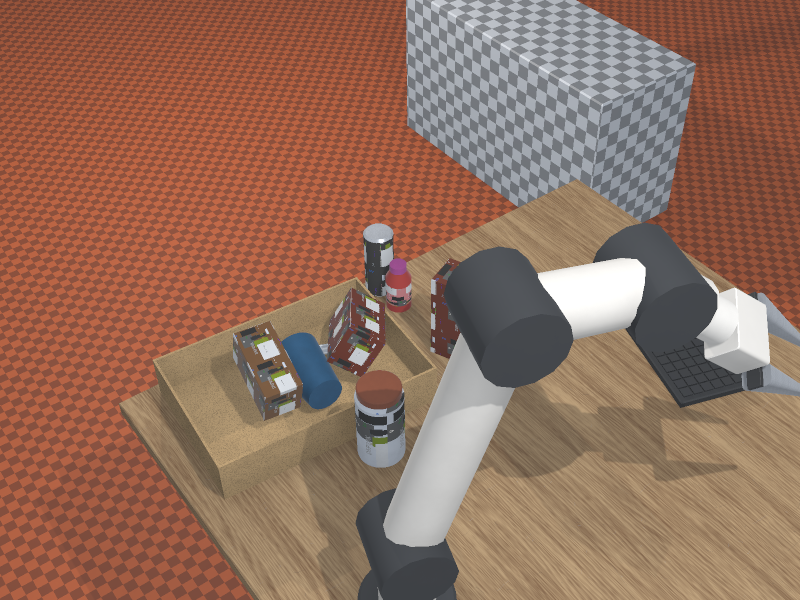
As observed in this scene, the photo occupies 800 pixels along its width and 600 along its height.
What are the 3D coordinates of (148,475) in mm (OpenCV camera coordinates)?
(-585, 408, 2419)

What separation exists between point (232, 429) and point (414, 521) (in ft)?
1.688

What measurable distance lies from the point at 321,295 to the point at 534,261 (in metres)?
0.428

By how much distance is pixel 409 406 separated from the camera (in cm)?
168.1

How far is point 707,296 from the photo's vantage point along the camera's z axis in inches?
45.11

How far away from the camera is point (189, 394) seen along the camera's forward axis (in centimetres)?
172.2

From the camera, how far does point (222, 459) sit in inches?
63.79

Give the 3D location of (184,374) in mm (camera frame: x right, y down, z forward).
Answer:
(-359, 124, 1733)

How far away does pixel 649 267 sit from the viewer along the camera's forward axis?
1148 mm

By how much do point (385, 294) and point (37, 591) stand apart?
1.017 m

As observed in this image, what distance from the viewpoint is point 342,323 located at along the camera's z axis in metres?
1.699

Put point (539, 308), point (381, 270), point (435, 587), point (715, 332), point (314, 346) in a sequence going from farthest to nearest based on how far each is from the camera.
1. point (381, 270)
2. point (314, 346)
3. point (435, 587)
4. point (715, 332)
5. point (539, 308)

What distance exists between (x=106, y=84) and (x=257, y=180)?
841mm

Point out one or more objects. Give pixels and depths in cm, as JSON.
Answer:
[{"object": "bottle", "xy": [398, 286], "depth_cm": 182.2}, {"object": "can", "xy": [377, 257], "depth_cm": 182.8}]

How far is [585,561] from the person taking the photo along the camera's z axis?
1.479 m

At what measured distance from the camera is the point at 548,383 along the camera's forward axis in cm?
173.2

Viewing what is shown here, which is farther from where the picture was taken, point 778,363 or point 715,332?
point 778,363

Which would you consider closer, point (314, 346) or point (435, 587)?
point (435, 587)
